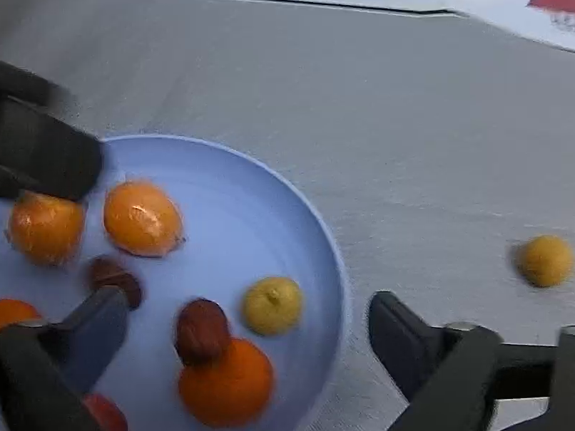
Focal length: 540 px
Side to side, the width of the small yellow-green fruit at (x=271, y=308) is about 3 centimeters.
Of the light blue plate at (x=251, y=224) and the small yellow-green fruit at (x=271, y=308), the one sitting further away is the light blue plate.
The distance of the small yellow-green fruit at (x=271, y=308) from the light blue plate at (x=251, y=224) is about 5 centimeters.
